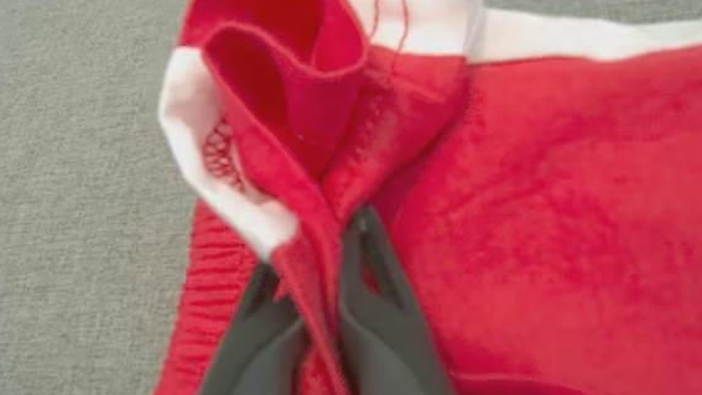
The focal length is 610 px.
Query: Relative to the camera, is point column 123, row 300 farther off than point column 513, row 123? Yes or no?
Result: yes
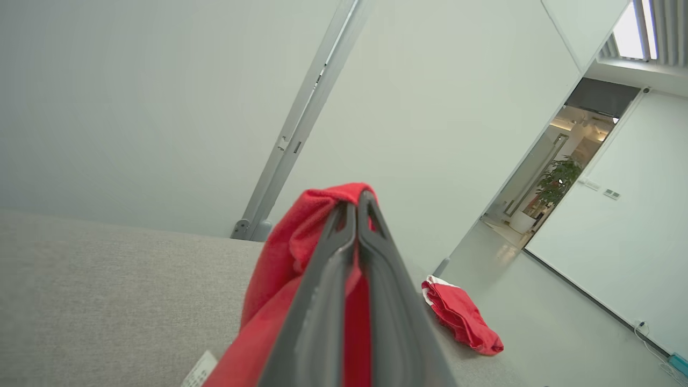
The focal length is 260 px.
Query: Relative to the camera, is the white care label at column 195, row 370 farther off than point column 58, row 128? Yes or no?
Result: no
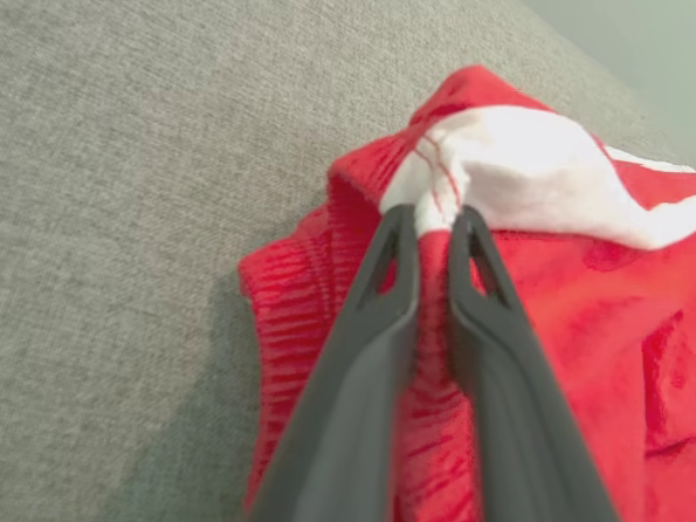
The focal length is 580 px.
Query: Relative to the camera, is point column 97, row 395 farther off than point column 661, row 46? Yes or no?
Result: no
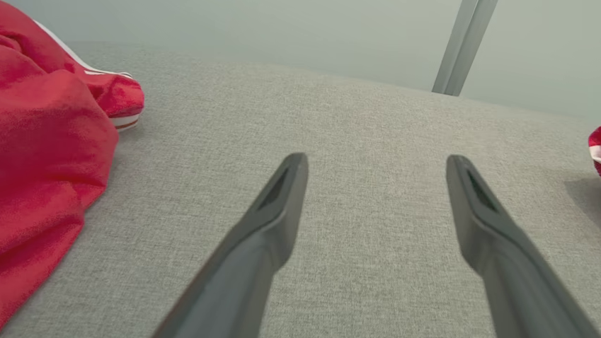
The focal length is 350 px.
Query: Relative to the camera, is point column 105, row 1 farther off than point column 389, row 291? Yes or no?
Result: yes
